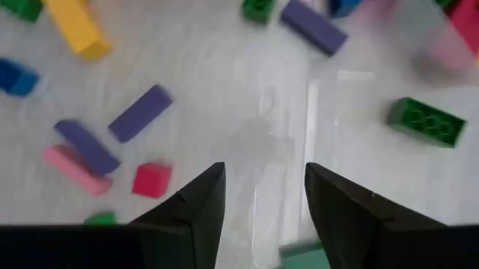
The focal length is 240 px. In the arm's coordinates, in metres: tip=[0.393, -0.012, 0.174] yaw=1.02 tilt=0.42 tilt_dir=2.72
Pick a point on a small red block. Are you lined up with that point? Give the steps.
Small red block: at (153, 174)
Going straight down, the gripper lands at: (257, 158)
Offset right in the image ~ -0.109 m
Offset up in the image ~ -0.017 m
Image right, in the arm's axes = (cos(yaw), sin(yaw)) = (cos(1.02), sin(1.02)) = (0.523, 0.852)
Image up, in the arm's axes = (-sin(yaw), cos(yaw)) = (-0.852, 0.523)
Move = offset right * image right + offset up * image up = -0.109 * (0.523, 0.852) + (-0.017) * (-0.852, 0.523) = (-0.043, -0.102) m
Target = tip + move = (0.393, -0.012) + (-0.043, -0.102) = (0.350, -0.114) m
Length of the move = sqrt((-0.043)**2 + (-0.102)**2) = 0.111 m
Lined up (within 0.02 m)? 0.111 >= 0.02, so no
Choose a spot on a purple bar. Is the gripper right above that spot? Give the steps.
Purple bar: at (300, 17)
Going straight down, the gripper lands at: (257, 158)
Offset right in the image ~ 0.047 m
Offset up in the image ~ 0.155 m
Image right, in the arm's axes = (cos(yaw), sin(yaw)) = (cos(1.02), sin(1.02)) = (0.523, 0.852)
Image up, in the arm's axes = (-sin(yaw), cos(yaw)) = (-0.852, 0.523)
Move = offset right * image right + offset up * image up = 0.047 * (0.523, 0.852) + 0.155 * (-0.852, 0.523) = (-0.107, 0.121) m
Target = tip + move = (0.393, -0.012) + (-0.107, 0.121) = (0.286, 0.109) m
Length of the move = sqrt((-0.107)**2 + 0.121**2) = 0.162 m
Lined up (within 0.02 m)? 0.162 >= 0.02, so no
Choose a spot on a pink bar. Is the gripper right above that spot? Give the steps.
Pink bar: at (60, 156)
Going straight down, the gripper lands at: (257, 158)
Offset right in the image ~ -0.216 m
Offset up in the image ~ 0.001 m
Image right, in the arm's axes = (cos(yaw), sin(yaw)) = (cos(1.02), sin(1.02)) = (0.523, 0.852)
Image up, in the arm's axes = (-sin(yaw), cos(yaw)) = (-0.852, 0.523)
Move = offset right * image right + offset up * image up = -0.216 * (0.523, 0.852) + 0.001 * (-0.852, 0.523) = (-0.114, -0.184) m
Target = tip + move = (0.393, -0.012) + (-0.114, -0.184) = (0.279, -0.196) m
Length of the move = sqrt((-0.114)**2 + (-0.184)**2) = 0.216 m
Lined up (within 0.02 m)? 0.216 >= 0.02, so no
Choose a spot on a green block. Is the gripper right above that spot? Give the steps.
Green block: at (415, 118)
Going straight down, the gripper lands at: (257, 158)
Offset right in the image ~ 0.168 m
Offset up in the image ~ 0.044 m
Image right, in the arm's axes = (cos(yaw), sin(yaw)) = (cos(1.02), sin(1.02)) = (0.523, 0.852)
Image up, in the arm's axes = (-sin(yaw), cos(yaw)) = (-0.852, 0.523)
Move = offset right * image right + offset up * image up = 0.168 * (0.523, 0.852) + 0.044 * (-0.852, 0.523) = (0.050, 0.166) m
Target = tip + move = (0.393, -0.012) + (0.050, 0.166) = (0.443, 0.154) m
Length of the move = sqrt(0.050**2 + 0.166**2) = 0.173 m
Lined up (within 0.02 m)? 0.173 >= 0.02, so no
